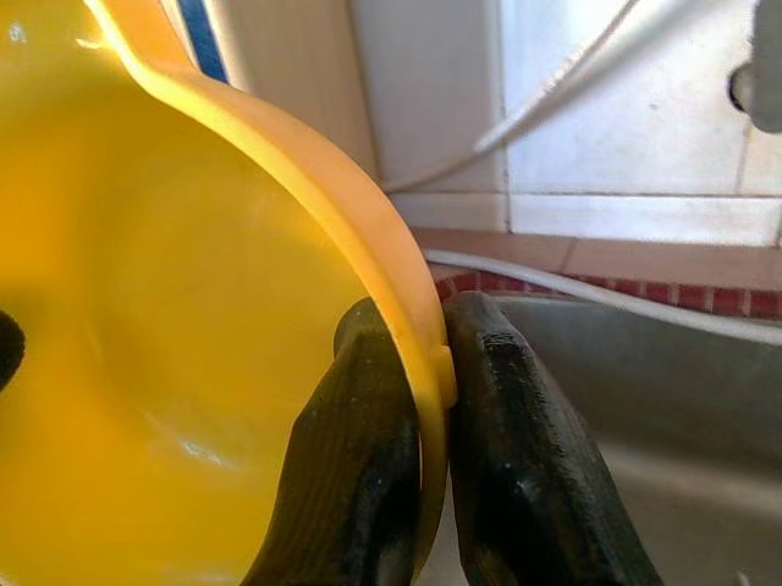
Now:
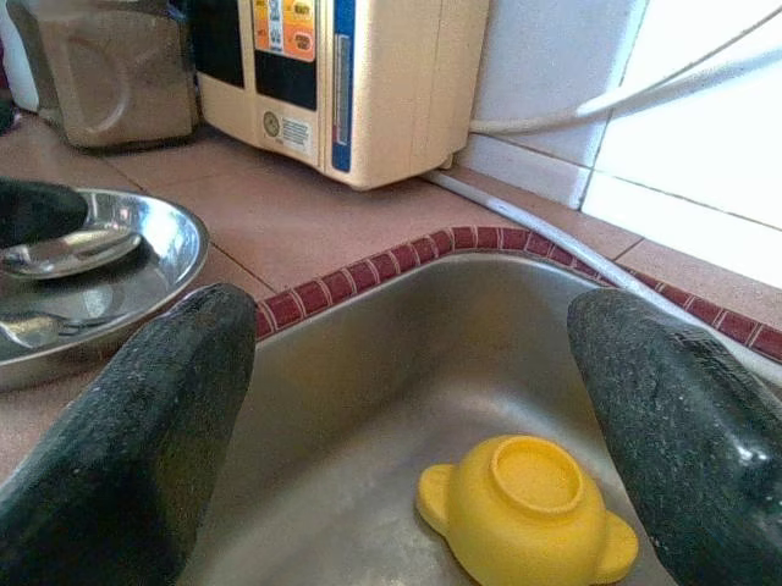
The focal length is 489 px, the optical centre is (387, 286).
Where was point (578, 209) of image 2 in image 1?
[509, 231]
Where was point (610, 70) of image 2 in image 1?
[490, 104]
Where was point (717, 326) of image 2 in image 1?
[676, 302]
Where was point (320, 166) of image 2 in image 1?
hidden
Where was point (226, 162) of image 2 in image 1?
hidden
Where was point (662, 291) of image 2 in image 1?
[616, 286]
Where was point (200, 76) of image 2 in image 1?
hidden
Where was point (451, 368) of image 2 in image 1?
hidden
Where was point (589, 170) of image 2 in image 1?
[505, 194]
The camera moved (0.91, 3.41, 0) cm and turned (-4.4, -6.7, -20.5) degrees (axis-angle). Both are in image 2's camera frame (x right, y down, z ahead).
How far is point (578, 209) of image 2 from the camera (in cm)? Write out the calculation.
In image 1: (509, 231)
Lens distortion: small
With the camera's turn undone = (509, 231) rotated by (4.4, 6.7, 20.5) degrees = (591, 250)
Shift in y = 250 - 209 = 41 px
Pixels from centre = 250 - 286 = -36 px
Depth = (focal length * move down - pixels from centre * move ahead) / shift = (489 * 3.41 - (-36) * 0) / 41 = (1667.49 - 0) / 41 = 1667.49 / 41 = 40.7 cm
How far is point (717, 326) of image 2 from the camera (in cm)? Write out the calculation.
In image 1: (676, 302)
Lens distortion: small
With the camera's turn undone = (676, 302) rotated by (4.4, 6.7, 20.5) degrees = (736, 383)
Shift in y = 383 - 326 = 57 px
Pixels from centre = 383 - 286 = 97 px
Depth = (focal length * move down - pixels from centre * move ahead) / shift = (489 * 3.41 - 97 * 0) / 57 = (1667.49 - 0) / 57 = 1667.49 / 57 = 29.3 cm
